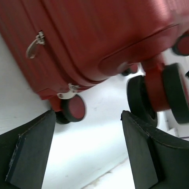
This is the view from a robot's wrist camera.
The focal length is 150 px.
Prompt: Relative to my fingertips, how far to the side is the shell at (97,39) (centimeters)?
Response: right by 0.9 cm

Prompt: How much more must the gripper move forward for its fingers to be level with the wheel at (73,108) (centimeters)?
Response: 8.1 cm

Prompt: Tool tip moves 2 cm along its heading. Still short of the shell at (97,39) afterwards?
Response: yes

